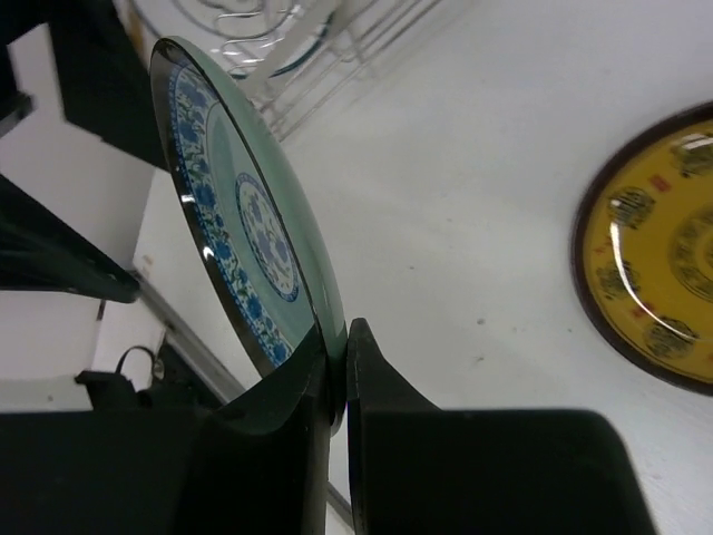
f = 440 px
- In this picture, how far from the camera is the mustard-yellow plate? A rough figure will do. Write numbers in words.
- nine inches
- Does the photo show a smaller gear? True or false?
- false
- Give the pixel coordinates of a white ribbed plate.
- not in the image
